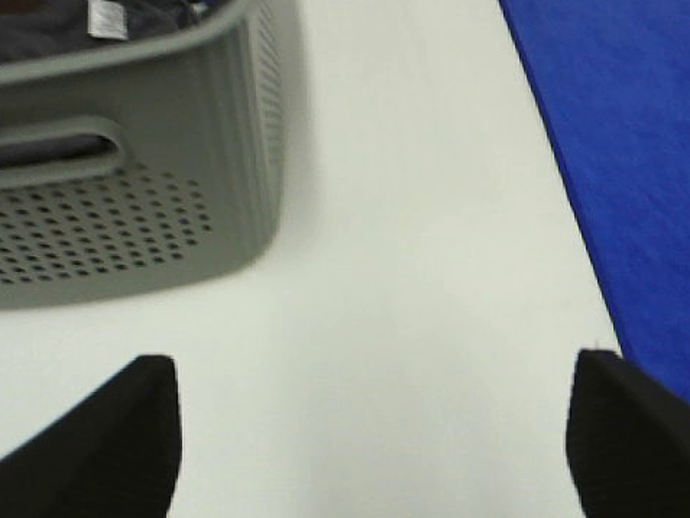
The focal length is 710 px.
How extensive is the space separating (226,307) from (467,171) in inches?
7.51

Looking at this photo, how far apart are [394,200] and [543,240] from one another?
0.334 ft

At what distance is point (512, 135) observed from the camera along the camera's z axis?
1.687 feet

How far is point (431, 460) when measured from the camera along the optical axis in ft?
1.24

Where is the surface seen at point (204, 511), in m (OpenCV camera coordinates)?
(-0.069, 0.125, 0.368)

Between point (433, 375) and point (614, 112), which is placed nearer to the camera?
point (433, 375)

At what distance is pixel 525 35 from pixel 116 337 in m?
0.40

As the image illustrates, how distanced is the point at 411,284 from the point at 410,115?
6.03 inches

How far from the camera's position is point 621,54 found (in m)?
0.56

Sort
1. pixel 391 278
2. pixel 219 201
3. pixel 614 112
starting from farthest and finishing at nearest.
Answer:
pixel 614 112 > pixel 391 278 > pixel 219 201

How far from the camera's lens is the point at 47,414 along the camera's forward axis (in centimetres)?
40.3

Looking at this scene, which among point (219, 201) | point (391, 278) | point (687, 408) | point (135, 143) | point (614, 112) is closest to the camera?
point (687, 408)

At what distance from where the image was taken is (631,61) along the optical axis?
554mm

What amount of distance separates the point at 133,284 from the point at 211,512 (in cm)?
14.1

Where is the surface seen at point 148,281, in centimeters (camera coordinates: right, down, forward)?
(-11.7, 1.3, 43.2)

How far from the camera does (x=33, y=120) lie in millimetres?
307

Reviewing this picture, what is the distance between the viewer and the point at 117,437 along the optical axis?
9.6cm

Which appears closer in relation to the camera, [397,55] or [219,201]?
[219,201]

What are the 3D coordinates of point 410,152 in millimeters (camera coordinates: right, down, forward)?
(47, -76, 508)

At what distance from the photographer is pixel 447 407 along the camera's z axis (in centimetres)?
39.3

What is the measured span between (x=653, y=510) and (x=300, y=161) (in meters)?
0.43

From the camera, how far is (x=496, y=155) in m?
0.50

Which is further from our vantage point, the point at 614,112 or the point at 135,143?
the point at 614,112
